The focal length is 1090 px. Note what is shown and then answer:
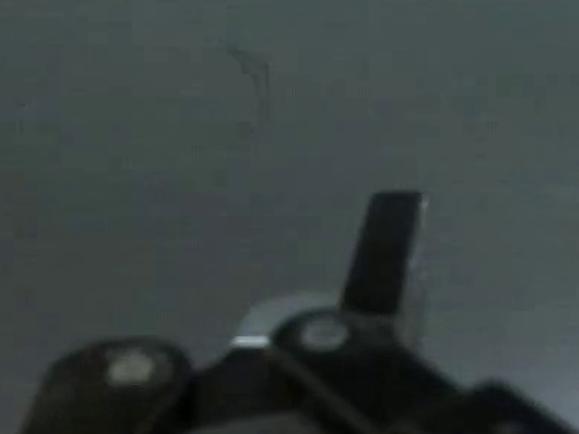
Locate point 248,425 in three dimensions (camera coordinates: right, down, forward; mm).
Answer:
(-4, 21, 116)

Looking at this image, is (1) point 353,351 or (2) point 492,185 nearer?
(1) point 353,351

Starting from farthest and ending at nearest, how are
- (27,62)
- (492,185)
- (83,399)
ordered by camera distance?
(27,62) > (492,185) > (83,399)

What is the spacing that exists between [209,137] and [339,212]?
80 millimetres

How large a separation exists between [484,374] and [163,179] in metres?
0.213

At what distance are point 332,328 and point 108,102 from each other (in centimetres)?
50.3

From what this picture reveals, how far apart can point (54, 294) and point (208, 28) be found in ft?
0.694

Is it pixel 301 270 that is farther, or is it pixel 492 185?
pixel 301 270

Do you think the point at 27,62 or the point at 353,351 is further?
the point at 27,62

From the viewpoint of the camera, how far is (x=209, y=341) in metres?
0.679

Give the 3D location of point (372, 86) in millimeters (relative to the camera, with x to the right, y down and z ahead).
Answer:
(42, -66, 553)

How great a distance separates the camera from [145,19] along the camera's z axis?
572 millimetres

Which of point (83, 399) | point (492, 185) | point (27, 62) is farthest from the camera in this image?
point (27, 62)

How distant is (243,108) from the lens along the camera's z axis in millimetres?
584

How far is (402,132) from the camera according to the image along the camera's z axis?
56.3 centimetres

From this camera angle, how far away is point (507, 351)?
620mm

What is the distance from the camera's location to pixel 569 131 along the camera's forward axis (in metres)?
0.533

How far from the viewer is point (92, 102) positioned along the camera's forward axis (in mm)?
609

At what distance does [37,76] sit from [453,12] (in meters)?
0.229

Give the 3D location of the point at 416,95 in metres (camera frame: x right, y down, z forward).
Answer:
(0.064, -0.061, 0.549)

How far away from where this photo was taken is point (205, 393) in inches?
4.65

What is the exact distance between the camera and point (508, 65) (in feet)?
1.720

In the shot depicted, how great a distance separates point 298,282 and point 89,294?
12.9 cm
